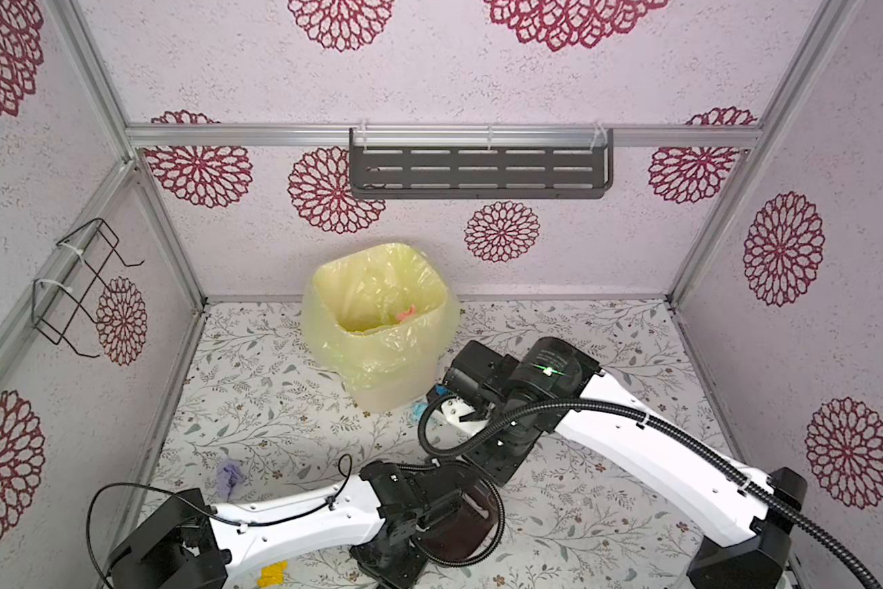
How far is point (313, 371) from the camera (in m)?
1.106
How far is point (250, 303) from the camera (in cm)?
122.3
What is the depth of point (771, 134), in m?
0.929
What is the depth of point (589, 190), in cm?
95.5
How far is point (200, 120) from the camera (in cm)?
93.2
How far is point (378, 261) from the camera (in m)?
0.967
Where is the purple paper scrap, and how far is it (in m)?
(230, 475), 0.929 m
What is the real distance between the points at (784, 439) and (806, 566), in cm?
22.0
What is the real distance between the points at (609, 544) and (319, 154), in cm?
89.3
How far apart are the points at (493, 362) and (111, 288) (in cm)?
76.8
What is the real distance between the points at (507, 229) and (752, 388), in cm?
60.1
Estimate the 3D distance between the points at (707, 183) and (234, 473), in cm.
111.2
